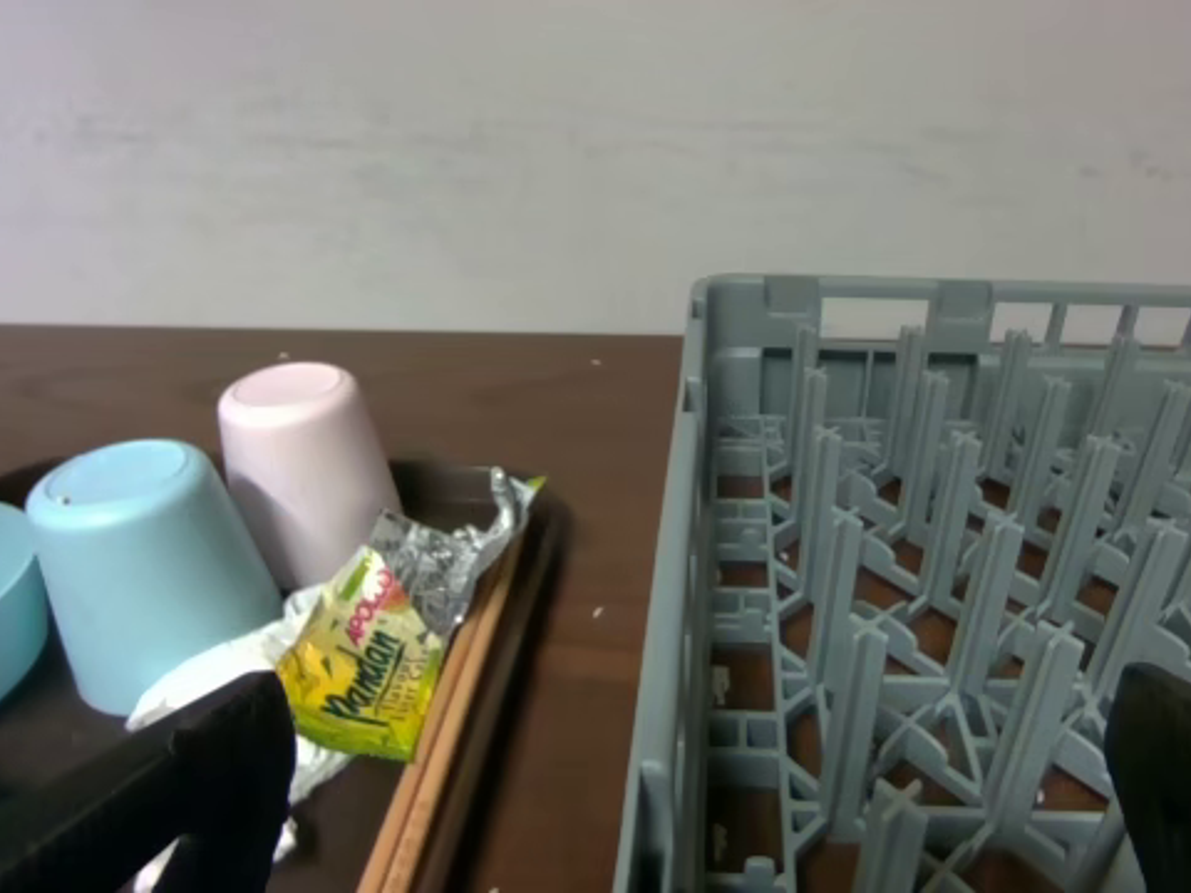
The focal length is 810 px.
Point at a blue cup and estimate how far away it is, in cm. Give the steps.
Position in the image: (157, 581)
Edges: (82, 456), (186, 657)
Size in pixels = √((186 − 82)² + (657 − 456)²) = 226 px
Real size ≈ 8.3 cm
Depth = focal length × real size / size in pixels = 810 × 8.3 / 226 = 29.7 cm
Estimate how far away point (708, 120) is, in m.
0.538
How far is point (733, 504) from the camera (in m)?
0.395
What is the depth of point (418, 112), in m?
0.539
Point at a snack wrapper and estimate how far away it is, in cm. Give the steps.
Position in the image: (363, 661)
Edges: (341, 570), (458, 625)
Size in pixels = √((458 − 341)² + (625 − 570)²) = 129 px
Real size ≈ 5.0 cm
Depth = focal length × real size / size in pixels = 810 × 5.0 / 129 = 31.4 cm
